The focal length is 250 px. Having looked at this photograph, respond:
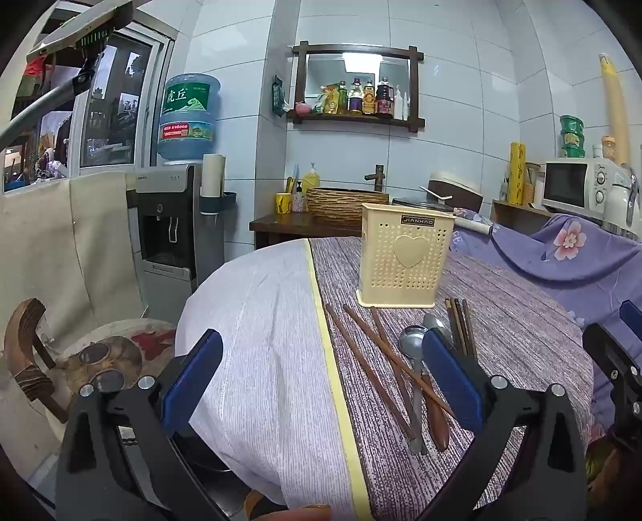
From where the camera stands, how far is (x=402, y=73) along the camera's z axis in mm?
1095

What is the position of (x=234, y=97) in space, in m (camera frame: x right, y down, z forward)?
(-0.397, -0.747, 0.913)

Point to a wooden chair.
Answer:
(29, 357)

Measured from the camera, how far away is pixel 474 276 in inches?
20.64

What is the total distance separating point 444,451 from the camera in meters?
0.136

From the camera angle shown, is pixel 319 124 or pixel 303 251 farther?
pixel 319 124

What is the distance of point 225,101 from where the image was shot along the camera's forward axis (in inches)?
36.41

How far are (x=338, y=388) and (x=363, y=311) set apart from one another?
6.52 inches

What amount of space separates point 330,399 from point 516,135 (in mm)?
1762

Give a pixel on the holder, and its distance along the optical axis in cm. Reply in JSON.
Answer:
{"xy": [403, 261], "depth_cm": 35.4}

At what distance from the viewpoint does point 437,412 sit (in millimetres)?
175

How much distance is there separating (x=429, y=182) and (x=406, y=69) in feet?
2.424

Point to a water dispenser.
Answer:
[173, 225]

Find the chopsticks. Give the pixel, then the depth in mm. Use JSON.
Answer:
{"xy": [361, 361], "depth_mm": 256}

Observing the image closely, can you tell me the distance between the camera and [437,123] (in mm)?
1154

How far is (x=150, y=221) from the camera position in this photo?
0.868 m

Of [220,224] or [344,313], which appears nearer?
[344,313]

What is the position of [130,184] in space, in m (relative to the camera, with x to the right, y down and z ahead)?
(-0.819, -0.323, 0.793)

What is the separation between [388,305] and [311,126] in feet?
4.088

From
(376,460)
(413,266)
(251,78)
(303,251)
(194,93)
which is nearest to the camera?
(376,460)

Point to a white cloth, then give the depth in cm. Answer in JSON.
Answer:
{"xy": [261, 341], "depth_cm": 28.2}

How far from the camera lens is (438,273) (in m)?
0.362
